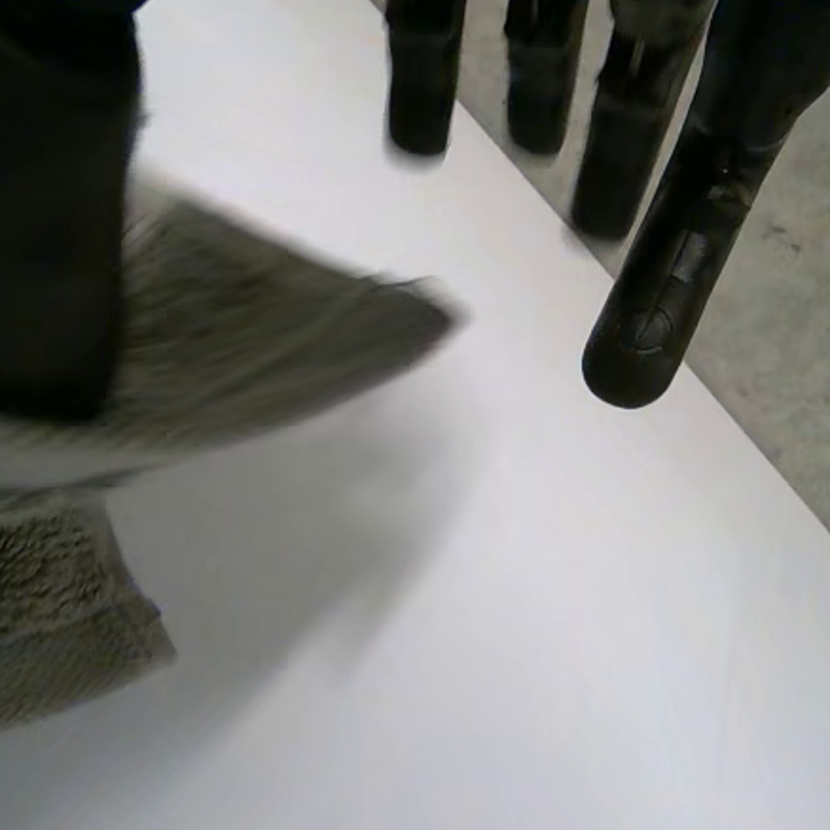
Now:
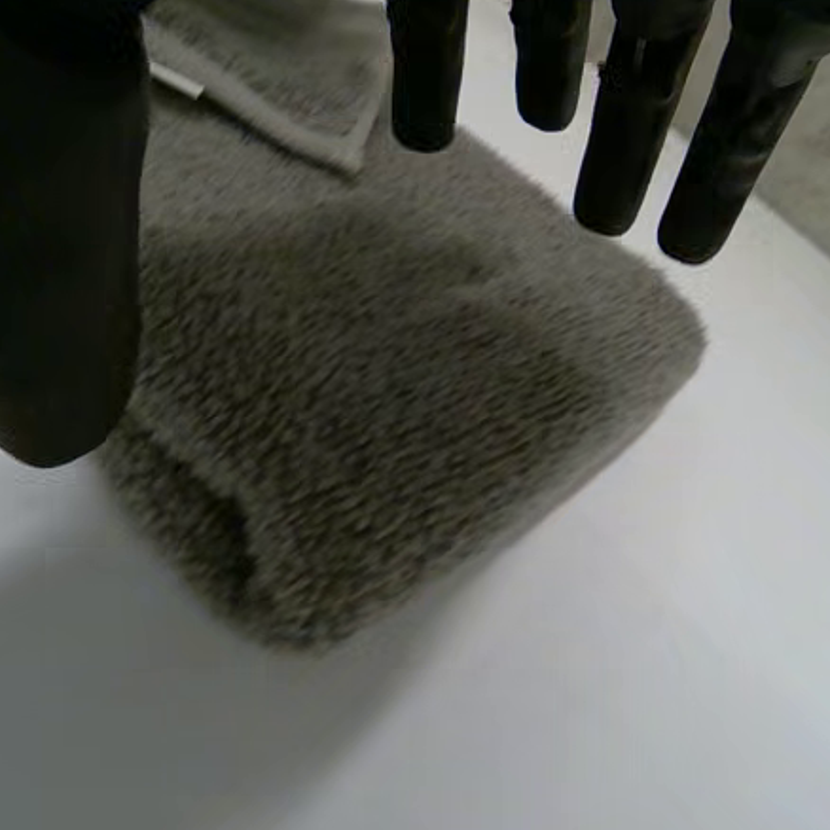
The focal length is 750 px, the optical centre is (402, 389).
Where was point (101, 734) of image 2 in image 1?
out of view
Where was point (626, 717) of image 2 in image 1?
out of view
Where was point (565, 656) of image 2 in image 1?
out of view
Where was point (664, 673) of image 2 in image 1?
out of view
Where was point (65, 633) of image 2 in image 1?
out of view
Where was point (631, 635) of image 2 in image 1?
out of view
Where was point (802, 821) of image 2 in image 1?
out of view
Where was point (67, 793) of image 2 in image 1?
out of view
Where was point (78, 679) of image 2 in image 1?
out of view
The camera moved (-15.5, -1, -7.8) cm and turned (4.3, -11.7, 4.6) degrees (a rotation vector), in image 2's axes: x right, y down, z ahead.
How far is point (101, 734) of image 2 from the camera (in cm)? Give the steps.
Same point in image 1: out of view, so can't triangulate
Depth by eye ≈ 12.0 cm
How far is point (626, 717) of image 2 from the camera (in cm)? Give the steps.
Same point in image 1: out of view, so can't triangulate
Depth by eye ≈ 17.0 cm
